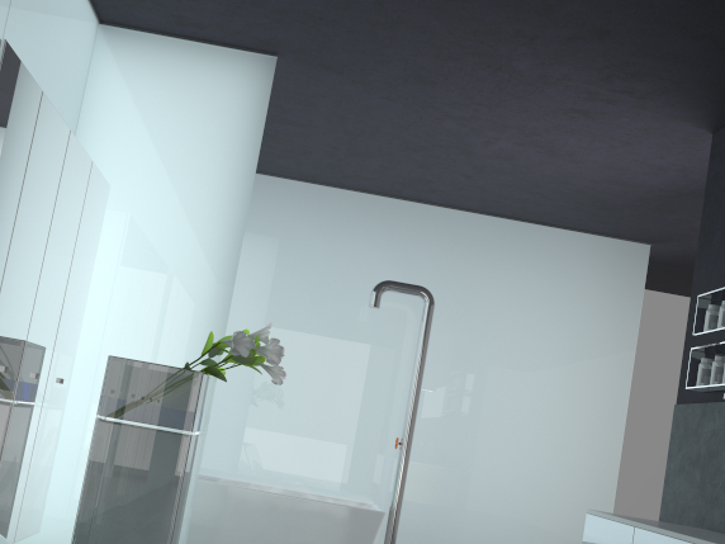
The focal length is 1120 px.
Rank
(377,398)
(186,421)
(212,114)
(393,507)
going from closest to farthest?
(186,421) → (212,114) → (393,507) → (377,398)

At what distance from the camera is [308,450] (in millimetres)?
11297

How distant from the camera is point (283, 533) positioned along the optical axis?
1002 centimetres

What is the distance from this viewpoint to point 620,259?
1180cm

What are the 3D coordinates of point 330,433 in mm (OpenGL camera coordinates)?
(-328, -1630, -11340)

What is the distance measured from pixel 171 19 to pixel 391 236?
461 centimetres

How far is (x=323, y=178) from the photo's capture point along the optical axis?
11415 mm

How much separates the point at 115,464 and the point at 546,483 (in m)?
5.92

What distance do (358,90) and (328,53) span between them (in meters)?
0.73

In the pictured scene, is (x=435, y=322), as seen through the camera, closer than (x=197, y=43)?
No

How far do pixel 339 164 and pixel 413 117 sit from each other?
2022mm

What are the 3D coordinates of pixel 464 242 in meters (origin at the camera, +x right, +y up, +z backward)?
(1.06, 0.30, -11.71)

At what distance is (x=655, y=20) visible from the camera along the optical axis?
625 centimetres

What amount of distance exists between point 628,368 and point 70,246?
276 inches

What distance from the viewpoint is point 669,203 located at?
1010cm

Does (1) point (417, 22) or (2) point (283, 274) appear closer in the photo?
(1) point (417, 22)

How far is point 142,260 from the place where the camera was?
7608 mm

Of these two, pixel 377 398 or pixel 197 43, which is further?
pixel 377 398

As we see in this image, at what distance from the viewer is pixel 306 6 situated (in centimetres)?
691

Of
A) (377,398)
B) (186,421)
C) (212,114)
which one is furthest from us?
(377,398)

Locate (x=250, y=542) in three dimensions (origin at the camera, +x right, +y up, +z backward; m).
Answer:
(-1.00, -2.41, -9.98)

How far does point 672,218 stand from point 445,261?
2.33m

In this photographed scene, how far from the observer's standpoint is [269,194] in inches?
458
